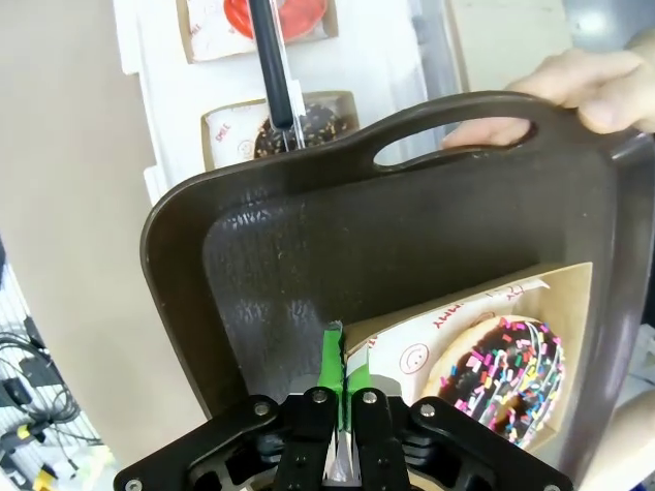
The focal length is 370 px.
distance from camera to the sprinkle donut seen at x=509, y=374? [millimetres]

Approx. 157mm

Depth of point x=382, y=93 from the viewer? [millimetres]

Approx. 347mm

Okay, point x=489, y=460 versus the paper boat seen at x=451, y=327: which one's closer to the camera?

Point x=489, y=460

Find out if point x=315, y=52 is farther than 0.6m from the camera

No

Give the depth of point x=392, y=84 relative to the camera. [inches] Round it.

Approx. 14in

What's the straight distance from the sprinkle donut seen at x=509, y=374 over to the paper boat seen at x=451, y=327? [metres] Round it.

Approx. 0.04m

